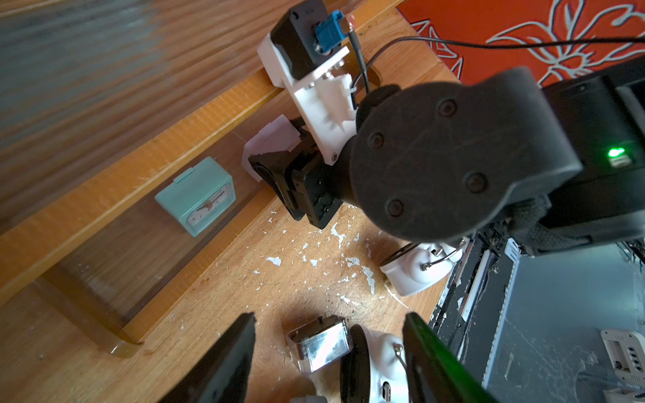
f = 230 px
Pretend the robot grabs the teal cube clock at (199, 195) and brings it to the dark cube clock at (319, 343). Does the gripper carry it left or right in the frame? Right
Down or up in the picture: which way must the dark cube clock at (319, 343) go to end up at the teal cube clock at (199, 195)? Up
